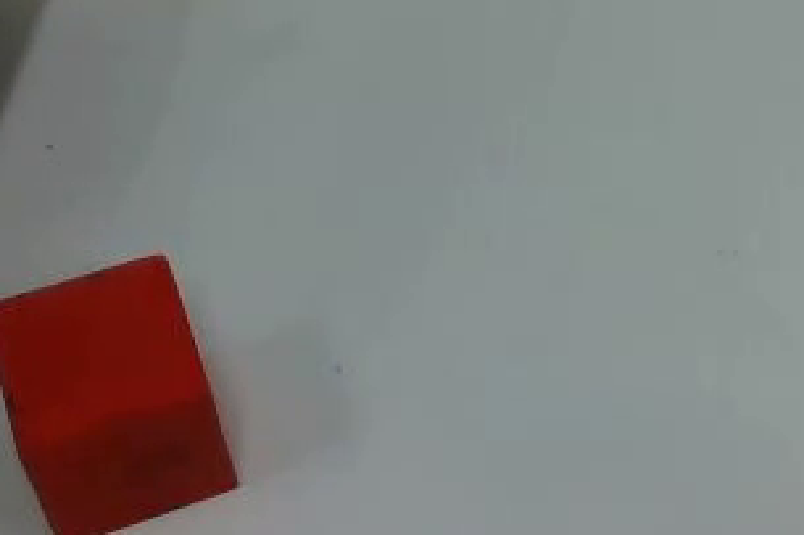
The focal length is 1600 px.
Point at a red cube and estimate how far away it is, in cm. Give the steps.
Pixel: (112, 399)
Edges: (68, 279), (148, 519)
Size in the image = sqrt((148 - 68)^2 + (519 - 279)^2) = 253 px
True size ≈ 6.7 cm
Depth = focal length * true size / size in the image = 1600 * 6.7 / 253 = 42.4 cm
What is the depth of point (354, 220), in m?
0.50
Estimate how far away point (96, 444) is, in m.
0.40
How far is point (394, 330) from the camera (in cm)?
47.1
